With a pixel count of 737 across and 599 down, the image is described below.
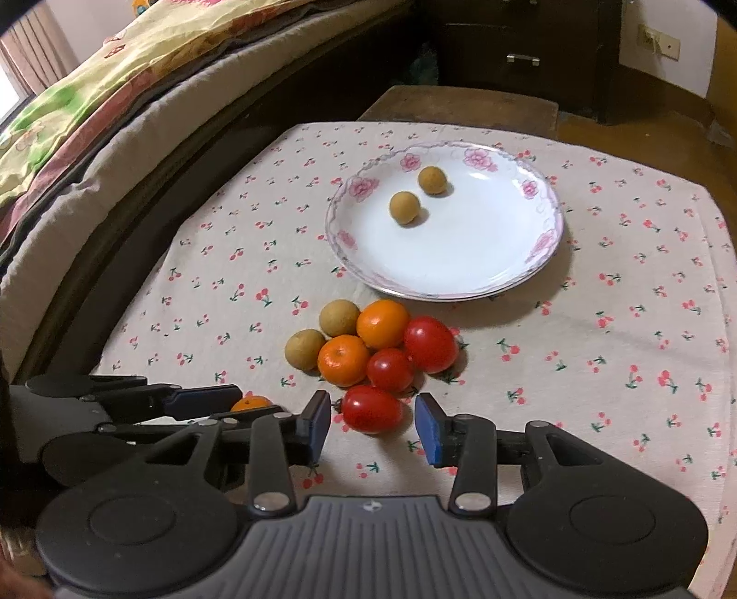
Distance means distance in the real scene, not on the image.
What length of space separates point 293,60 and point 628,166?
20.19 inches

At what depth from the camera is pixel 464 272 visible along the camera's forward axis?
251mm

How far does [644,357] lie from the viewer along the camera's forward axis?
0.613 feet

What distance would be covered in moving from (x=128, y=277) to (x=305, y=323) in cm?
24.2

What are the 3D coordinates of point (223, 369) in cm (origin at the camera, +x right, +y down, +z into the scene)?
(-12.1, 4.0, 26.1)

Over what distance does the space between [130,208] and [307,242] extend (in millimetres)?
231

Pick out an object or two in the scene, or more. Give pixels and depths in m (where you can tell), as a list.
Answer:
- wooden stool [461,106]: 0.418 m
- patterned quilt [92,115]
- red tomato [372,409]: 0.198 m
- dark drawer cabinet [521,46]: 0.669 m

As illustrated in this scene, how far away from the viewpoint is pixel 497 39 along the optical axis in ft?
2.247

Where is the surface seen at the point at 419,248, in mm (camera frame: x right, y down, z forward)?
(39, -58, 273)

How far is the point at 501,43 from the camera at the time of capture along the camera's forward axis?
2.261 feet

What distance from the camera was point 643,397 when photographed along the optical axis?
17.5 cm

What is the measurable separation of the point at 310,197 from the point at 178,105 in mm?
216

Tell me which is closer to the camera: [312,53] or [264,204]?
[264,204]

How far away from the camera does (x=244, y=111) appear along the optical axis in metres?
0.408

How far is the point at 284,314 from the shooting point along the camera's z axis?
0.902 feet

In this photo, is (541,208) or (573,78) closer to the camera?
(541,208)

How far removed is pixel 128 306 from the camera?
32.7 centimetres

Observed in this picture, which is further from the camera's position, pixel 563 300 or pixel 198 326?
pixel 198 326
